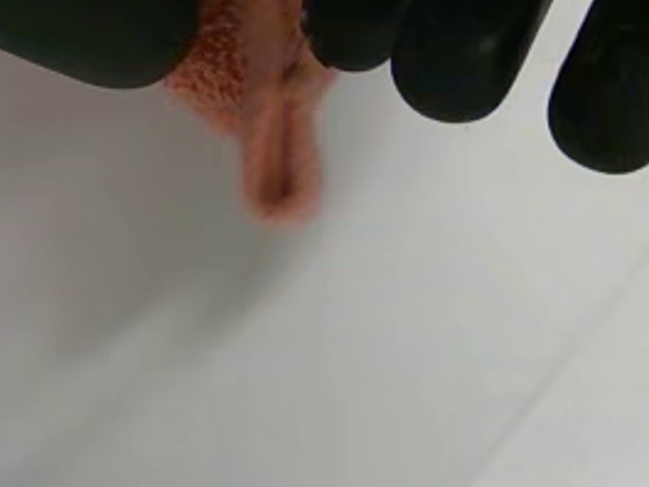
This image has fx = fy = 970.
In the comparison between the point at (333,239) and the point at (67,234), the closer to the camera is the point at (67,234).
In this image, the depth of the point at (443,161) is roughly 274 mm.
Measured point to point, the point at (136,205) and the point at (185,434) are 52 mm apart.
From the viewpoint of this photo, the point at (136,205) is 214 mm away.
